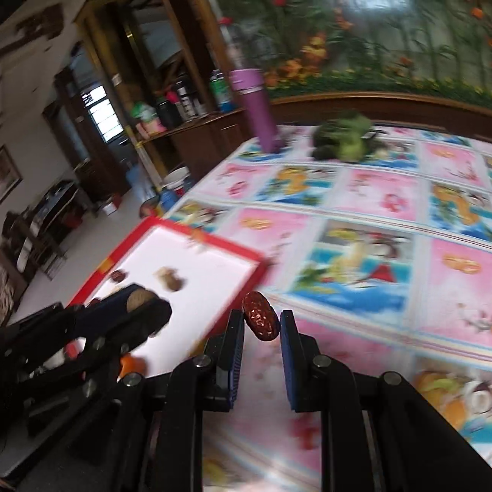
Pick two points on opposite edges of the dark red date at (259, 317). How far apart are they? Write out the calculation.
Actual span ~ 1.5 cm
Edges: (248, 326), (272, 307)
Span in the image = sqrt((272 - 248)**2 + (326 - 307)**2) = 31 px
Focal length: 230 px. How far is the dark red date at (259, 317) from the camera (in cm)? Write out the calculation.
Depth = focal length * actual span / span in the image = 230 * 1.5 / 31 = 11.1 cm
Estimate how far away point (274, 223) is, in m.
0.329
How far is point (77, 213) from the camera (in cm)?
305.0
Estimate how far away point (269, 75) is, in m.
1.080
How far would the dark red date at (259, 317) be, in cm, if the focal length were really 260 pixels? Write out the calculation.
Depth = focal length * actual span / span in the image = 260 * 1.5 / 31 = 12.6 cm
